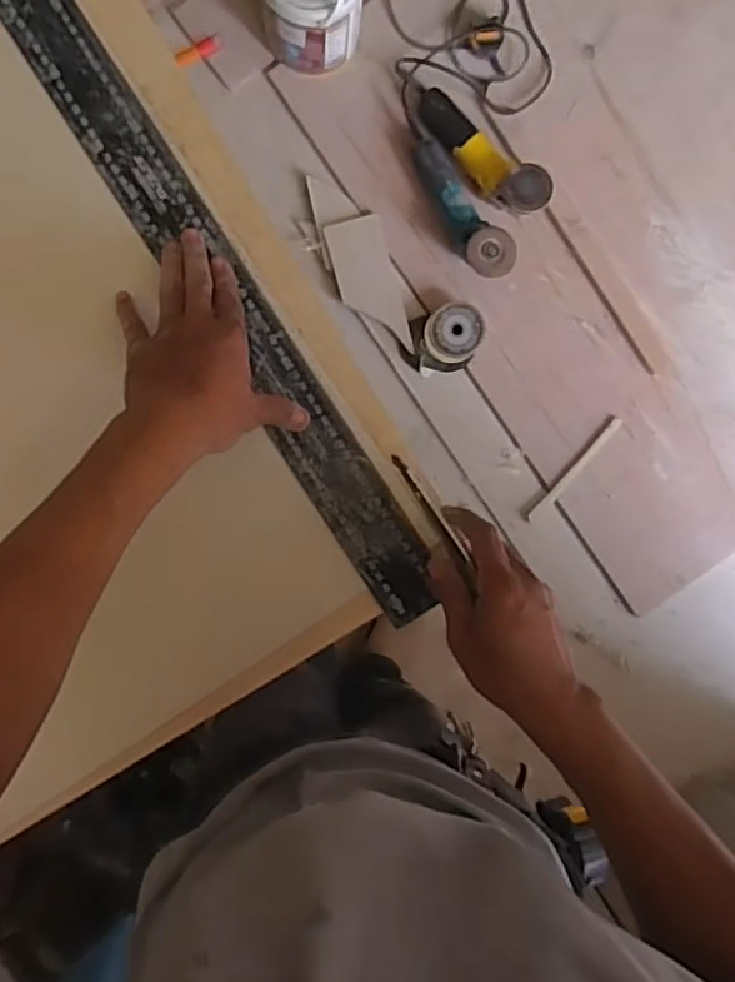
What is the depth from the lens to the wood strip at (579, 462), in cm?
137.7
